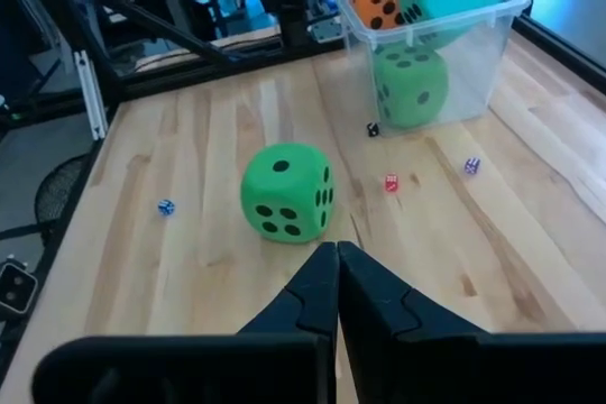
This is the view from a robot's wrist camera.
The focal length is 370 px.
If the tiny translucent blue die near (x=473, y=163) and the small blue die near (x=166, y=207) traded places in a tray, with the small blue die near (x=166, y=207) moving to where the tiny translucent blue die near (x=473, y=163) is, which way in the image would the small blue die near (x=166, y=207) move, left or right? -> right
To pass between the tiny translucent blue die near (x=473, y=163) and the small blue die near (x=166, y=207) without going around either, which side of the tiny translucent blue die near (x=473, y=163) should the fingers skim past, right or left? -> left
